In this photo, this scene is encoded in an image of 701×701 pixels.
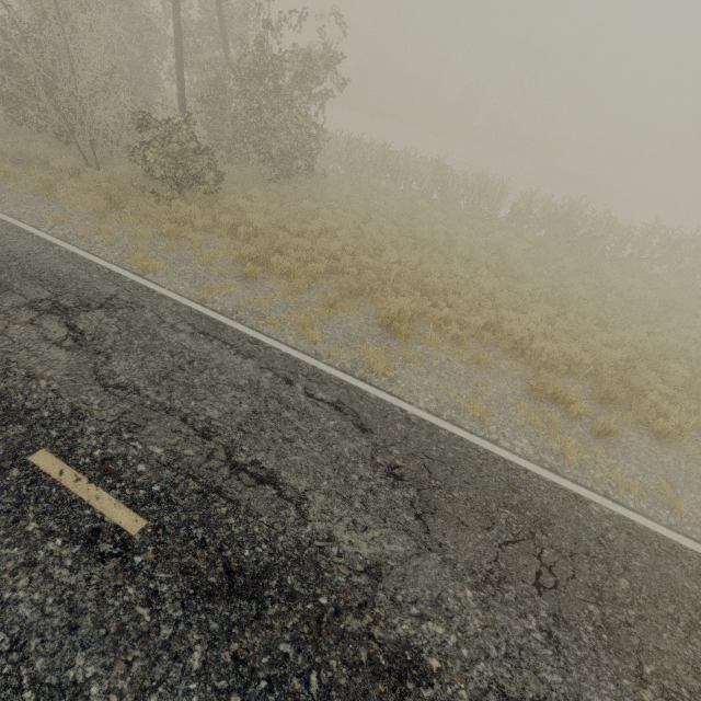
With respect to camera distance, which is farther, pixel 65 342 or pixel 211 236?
pixel 211 236

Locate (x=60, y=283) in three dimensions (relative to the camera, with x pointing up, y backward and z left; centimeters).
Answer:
(135, -705, 582)

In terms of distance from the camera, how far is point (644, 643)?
3.86m

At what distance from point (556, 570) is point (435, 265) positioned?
26.6 ft

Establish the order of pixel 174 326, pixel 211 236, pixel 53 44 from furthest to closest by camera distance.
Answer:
1. pixel 53 44
2. pixel 211 236
3. pixel 174 326

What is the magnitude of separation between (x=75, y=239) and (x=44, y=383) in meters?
5.52

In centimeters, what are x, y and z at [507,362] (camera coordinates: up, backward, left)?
(-26, -796, -357)

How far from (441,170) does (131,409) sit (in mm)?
17827

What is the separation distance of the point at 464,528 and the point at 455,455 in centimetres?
116

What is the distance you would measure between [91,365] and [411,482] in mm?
5220

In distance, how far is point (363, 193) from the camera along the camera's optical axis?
16.3 metres

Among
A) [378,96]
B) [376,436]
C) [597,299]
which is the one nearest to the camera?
[376,436]

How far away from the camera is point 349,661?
3.30 metres

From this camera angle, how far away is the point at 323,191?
1500 centimetres

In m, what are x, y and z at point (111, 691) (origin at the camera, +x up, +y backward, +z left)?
(-2.83, -2.91, 1.99)

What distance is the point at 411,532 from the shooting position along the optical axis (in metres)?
4.35

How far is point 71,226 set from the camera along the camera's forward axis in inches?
368

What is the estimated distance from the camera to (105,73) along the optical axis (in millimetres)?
13703

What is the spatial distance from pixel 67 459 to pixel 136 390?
4.11 ft

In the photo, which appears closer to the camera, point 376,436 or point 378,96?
point 376,436

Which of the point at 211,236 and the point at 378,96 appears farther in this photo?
the point at 378,96

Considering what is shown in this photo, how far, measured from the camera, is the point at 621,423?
7.00 meters

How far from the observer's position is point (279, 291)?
27.9ft
